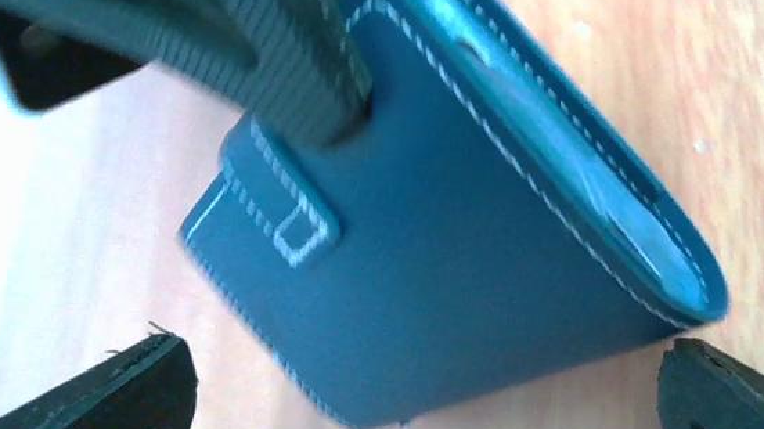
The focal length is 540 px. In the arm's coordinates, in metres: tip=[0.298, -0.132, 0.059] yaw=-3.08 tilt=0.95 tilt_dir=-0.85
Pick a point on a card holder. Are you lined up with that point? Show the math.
Card holder: at (417, 267)
Where the gripper would land if it went straight down: (471, 364)
Offset right in the image ≈ 0.000 m
Offset up in the image ≈ 0.017 m
Image right, in the arm's axes = (cos(yaw), sin(yaw)) = (cos(-3.08), sin(-3.08)) = (-0.998, -0.062)
Image up, in the arm's axes = (-sin(yaw), cos(yaw)) = (0.062, -0.998)
Move = offset right × image right + offset up × image up = 0.000 × (-0.998, -0.062) + 0.017 × (0.062, -0.998) = (0.001, -0.017) m
Goal = tip + move = (0.298, -0.132) + (0.001, -0.017) = (0.299, -0.149) m
Length of the move = √(0.001² + (-0.017)²) = 0.017 m
Lined up (within 0.02 m)? 0.017 < 0.02, so yes
